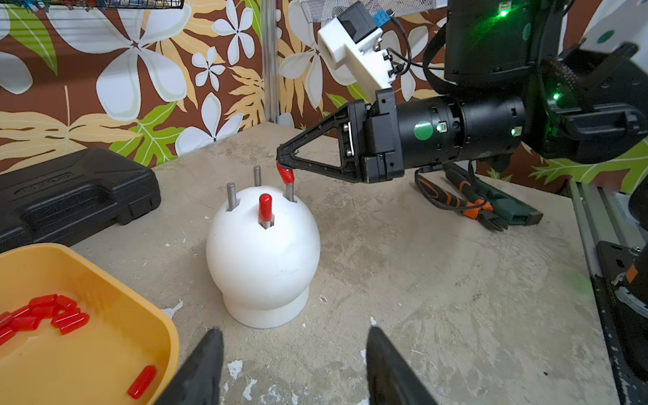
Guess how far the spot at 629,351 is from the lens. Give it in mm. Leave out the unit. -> 309
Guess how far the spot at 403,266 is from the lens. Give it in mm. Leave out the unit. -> 381
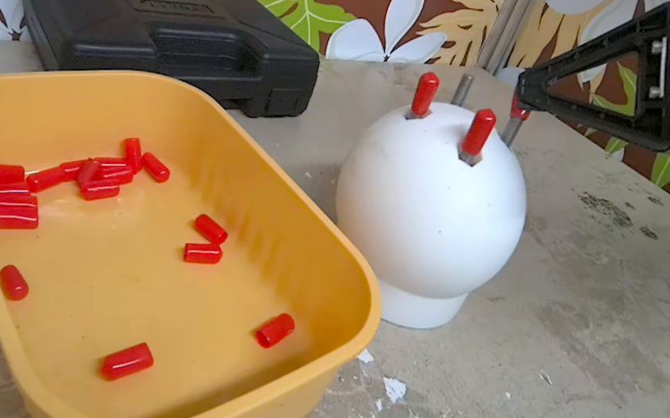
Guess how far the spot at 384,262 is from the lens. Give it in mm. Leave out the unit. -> 311
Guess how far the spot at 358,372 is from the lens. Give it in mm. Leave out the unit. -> 303
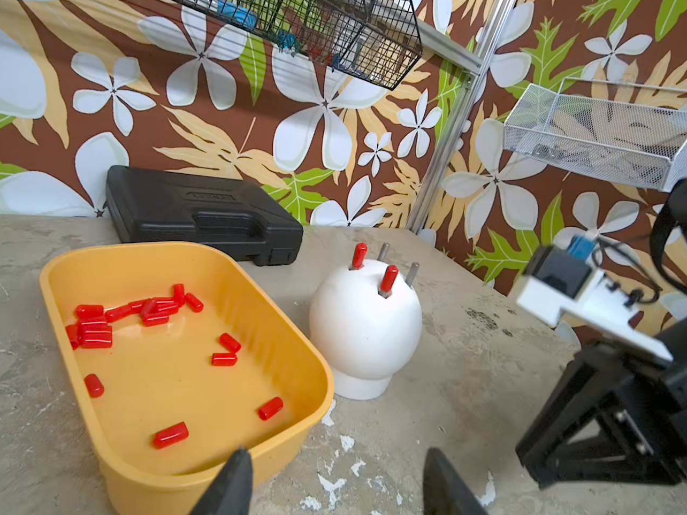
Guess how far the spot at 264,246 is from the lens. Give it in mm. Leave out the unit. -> 510
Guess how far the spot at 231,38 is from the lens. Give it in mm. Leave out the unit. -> 537
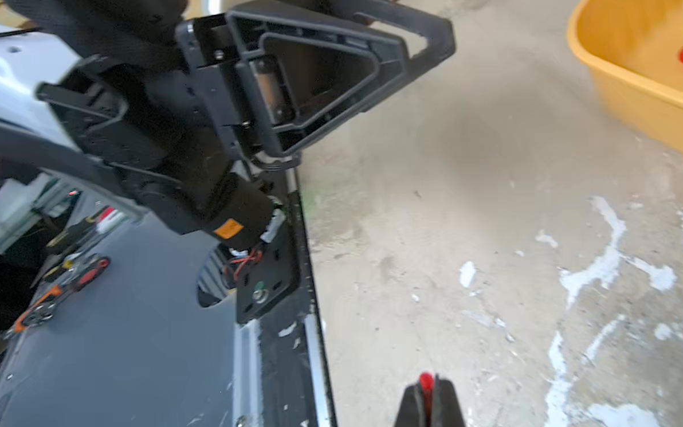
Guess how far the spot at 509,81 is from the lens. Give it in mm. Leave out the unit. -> 328
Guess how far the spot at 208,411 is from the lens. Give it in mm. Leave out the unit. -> 370
